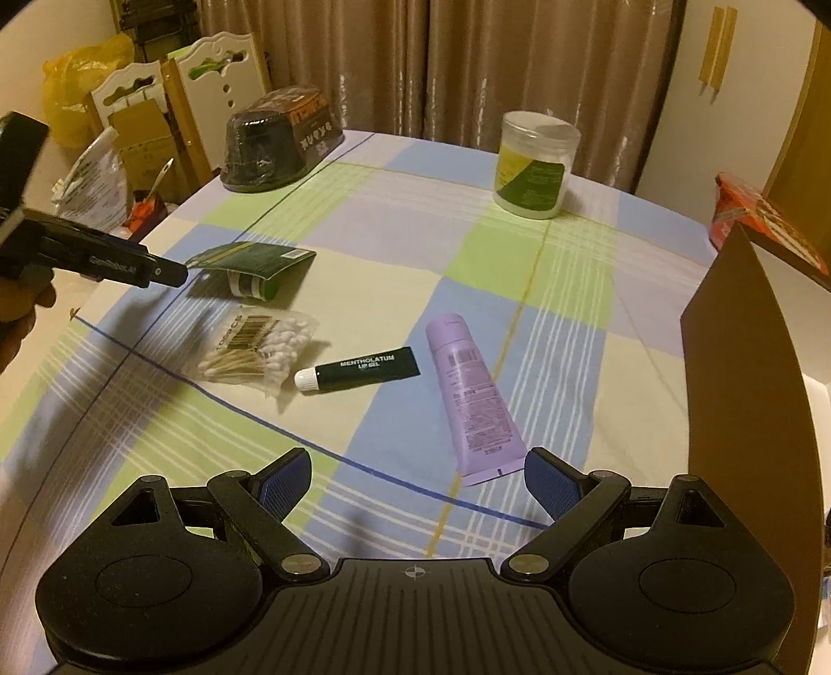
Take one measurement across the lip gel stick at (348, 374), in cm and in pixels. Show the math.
Physical size ≈ 8.3 cm
Edges: (295, 386), (415, 360)
Size in the image = sqrt((415 - 295)^2 + (386 - 360)^2) = 123 px
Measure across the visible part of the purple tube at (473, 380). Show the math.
Physical size ≈ 11.0 cm
Edges: (457, 314), (497, 478)
Size in the image = sqrt((497 - 457)^2 + (478 - 314)^2) = 169 px
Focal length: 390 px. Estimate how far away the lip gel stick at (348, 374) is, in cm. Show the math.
Distance from the camera = focal length * physical size / size in the image = 390 * 8.3 / 123 = 26.3 cm
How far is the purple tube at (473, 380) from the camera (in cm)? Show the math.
Distance from the camera = focal length * physical size / size in the image = 390 * 11.0 / 169 = 25.4 cm
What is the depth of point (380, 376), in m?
0.26
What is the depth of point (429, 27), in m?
0.95
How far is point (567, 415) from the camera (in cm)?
24.6
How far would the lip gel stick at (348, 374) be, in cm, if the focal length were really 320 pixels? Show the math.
Distance from the camera = focal length * physical size / size in the image = 320 * 8.3 / 123 = 21.6 cm
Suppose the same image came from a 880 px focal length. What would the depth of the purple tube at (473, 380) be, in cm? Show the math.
Distance from the camera = focal length * physical size / size in the image = 880 * 11.0 / 169 = 57.3 cm
